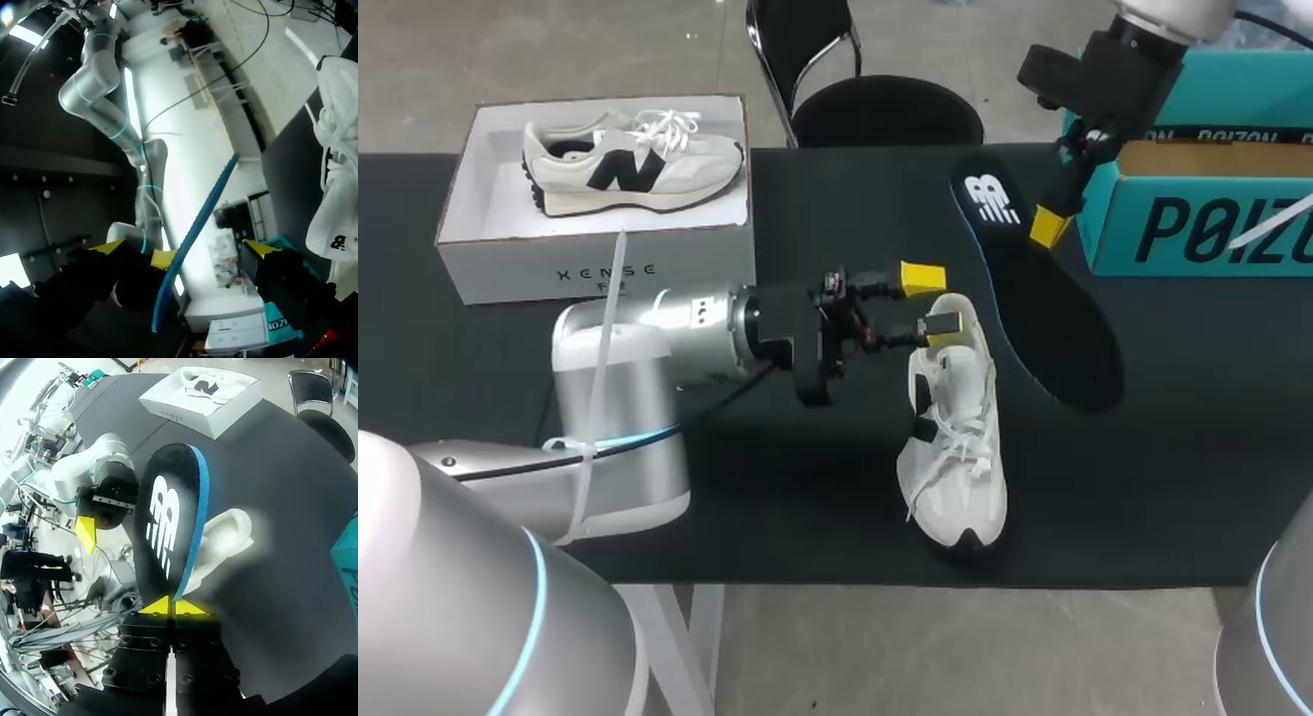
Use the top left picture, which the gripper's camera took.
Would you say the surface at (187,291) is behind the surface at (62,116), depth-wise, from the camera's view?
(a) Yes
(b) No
(a) Yes
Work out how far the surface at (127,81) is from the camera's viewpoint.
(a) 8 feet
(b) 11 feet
(b) 11 feet
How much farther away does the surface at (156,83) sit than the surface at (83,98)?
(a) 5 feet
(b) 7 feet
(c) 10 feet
(c) 10 feet
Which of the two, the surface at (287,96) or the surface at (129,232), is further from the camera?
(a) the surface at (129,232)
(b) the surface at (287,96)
(b) the surface at (287,96)
